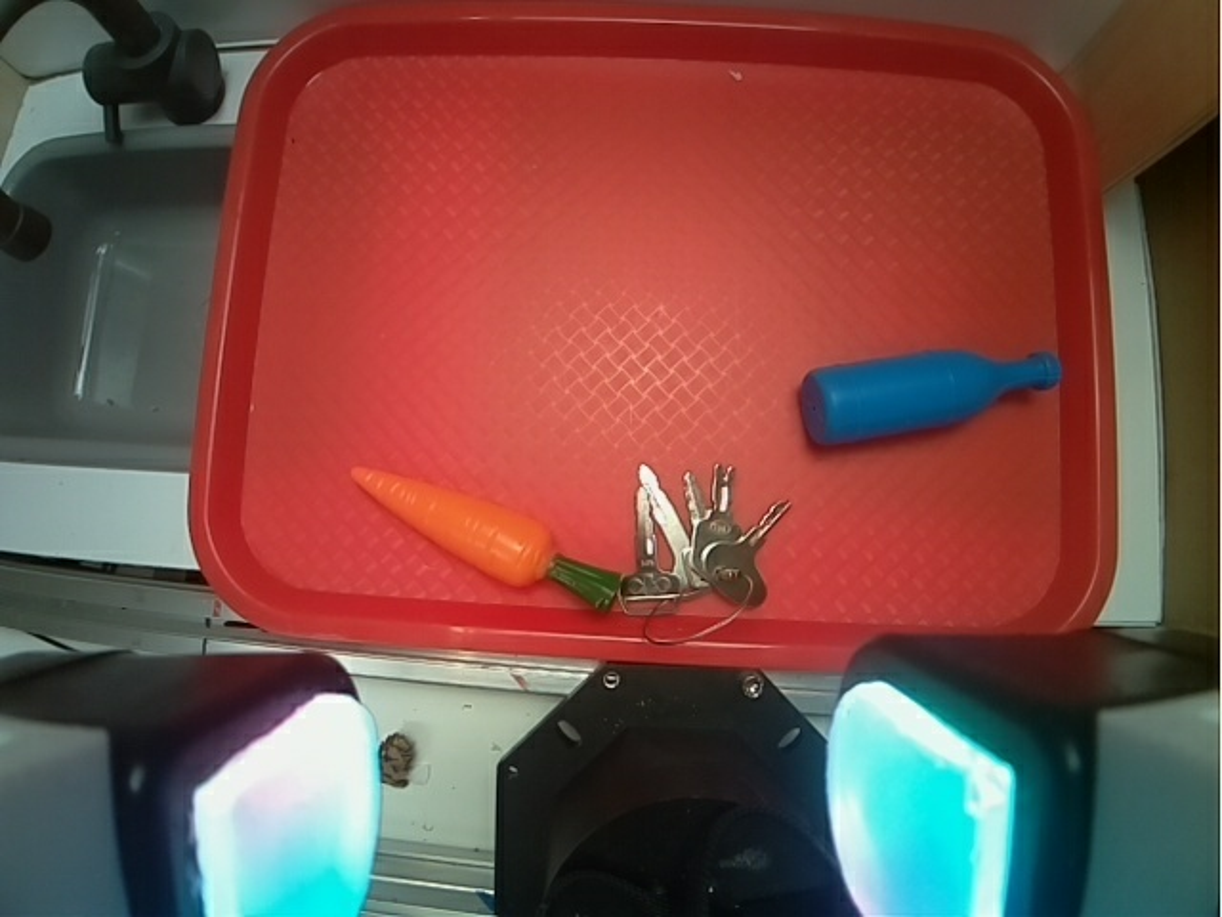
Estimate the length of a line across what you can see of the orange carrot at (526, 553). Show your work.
Actual span ≈ 12.2 cm
Edges: (363, 488), (615, 589)
Span in the image = √((615 − 363)² + (589 − 488)²) = 271 px
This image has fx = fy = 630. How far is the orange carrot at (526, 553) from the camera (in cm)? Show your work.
Depth = focal length × actual span ÷ span in the image = 630 × 12.2 ÷ 271 = 28.4 cm
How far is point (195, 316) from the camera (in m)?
0.303
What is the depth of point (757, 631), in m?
0.275
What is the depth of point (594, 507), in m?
0.286
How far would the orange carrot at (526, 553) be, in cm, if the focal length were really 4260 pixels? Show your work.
Depth = focal length × actual span ÷ span in the image = 4260 × 12.2 ÷ 271 = 191.8 cm
